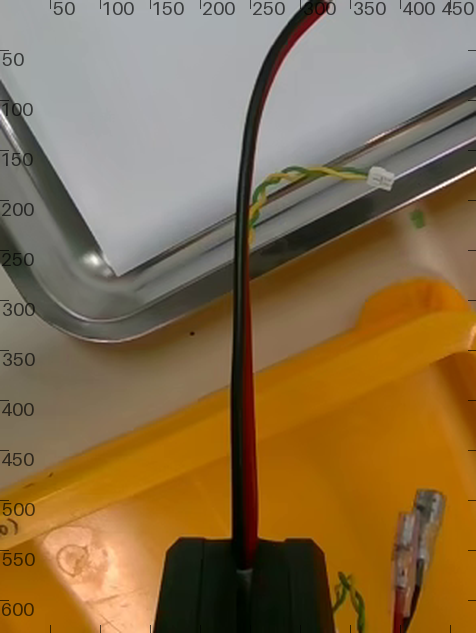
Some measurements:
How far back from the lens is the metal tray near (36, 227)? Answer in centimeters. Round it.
Approximately 26cm.
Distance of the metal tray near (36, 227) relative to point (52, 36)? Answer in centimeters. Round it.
Approximately 8cm.
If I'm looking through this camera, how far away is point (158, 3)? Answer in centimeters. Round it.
Approximately 24cm.
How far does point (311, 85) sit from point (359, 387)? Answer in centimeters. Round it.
Approximately 12cm.
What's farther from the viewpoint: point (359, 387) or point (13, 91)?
Point (13, 91).
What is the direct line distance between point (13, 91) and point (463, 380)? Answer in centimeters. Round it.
Approximately 23cm.
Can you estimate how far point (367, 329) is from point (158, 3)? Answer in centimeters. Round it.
Approximately 16cm.
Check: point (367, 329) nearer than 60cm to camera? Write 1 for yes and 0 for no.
1
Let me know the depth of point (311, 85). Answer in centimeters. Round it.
Approximately 25cm.
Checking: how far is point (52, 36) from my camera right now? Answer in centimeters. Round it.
Approximately 25cm.
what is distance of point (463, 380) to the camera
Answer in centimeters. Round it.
Approximately 28cm.
